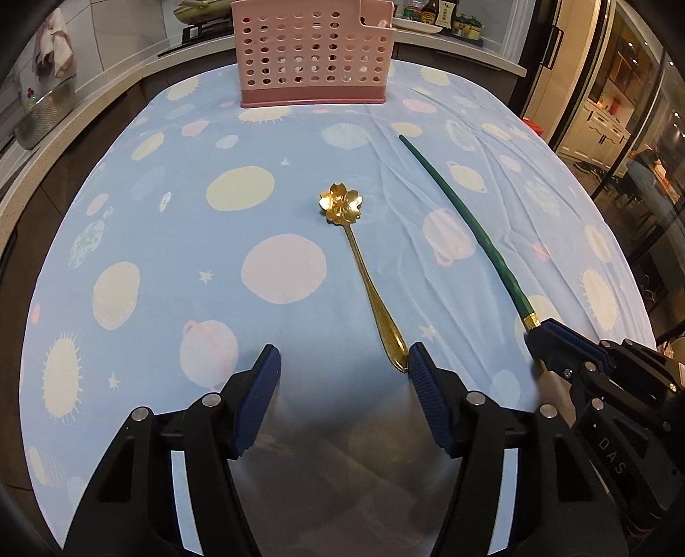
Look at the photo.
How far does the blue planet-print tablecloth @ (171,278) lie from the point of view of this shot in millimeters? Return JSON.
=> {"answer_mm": 139}
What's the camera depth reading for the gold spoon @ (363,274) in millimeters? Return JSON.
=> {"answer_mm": 149}
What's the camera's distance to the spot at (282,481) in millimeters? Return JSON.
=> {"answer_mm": 92}
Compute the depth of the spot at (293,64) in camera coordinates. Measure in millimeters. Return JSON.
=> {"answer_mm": 221}
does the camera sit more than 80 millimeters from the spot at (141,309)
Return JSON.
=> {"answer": true}
